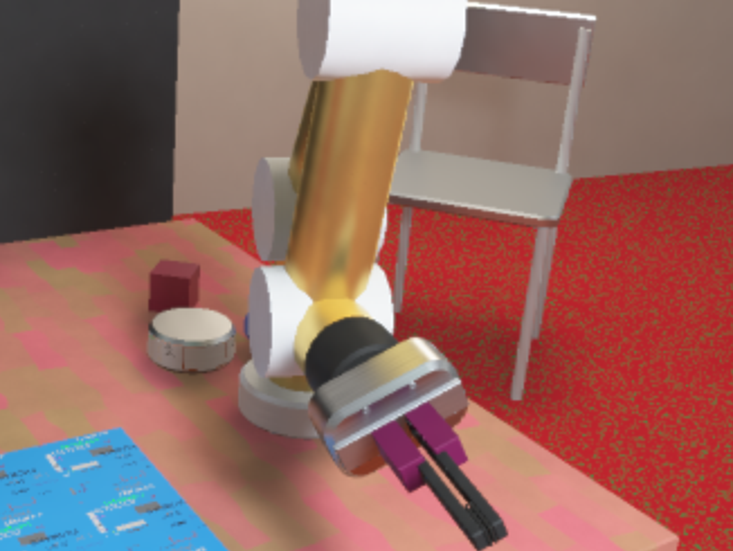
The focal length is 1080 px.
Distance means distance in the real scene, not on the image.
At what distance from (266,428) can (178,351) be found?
13.3 centimetres

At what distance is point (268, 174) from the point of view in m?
0.875

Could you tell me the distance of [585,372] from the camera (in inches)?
109.74

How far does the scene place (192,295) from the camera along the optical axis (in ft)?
3.774

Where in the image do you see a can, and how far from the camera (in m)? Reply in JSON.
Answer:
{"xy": [192, 340], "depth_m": 1.010}

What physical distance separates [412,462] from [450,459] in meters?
0.023

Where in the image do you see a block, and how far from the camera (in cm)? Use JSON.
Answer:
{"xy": [174, 286], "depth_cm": 113.3}

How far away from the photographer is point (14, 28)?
4.221 feet

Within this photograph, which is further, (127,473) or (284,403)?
(284,403)

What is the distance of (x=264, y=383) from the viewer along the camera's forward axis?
94.6cm

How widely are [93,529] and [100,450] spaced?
4.10 inches

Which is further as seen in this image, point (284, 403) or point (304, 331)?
point (284, 403)

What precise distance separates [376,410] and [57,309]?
549mm

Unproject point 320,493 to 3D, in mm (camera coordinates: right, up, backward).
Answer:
(-37, -173, -858)

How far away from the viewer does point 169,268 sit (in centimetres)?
114.8

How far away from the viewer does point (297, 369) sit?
82.1 centimetres

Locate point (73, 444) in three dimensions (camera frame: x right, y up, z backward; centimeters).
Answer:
(-23.1, -13.3, -84.2)

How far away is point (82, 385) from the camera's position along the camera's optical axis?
3.213 ft
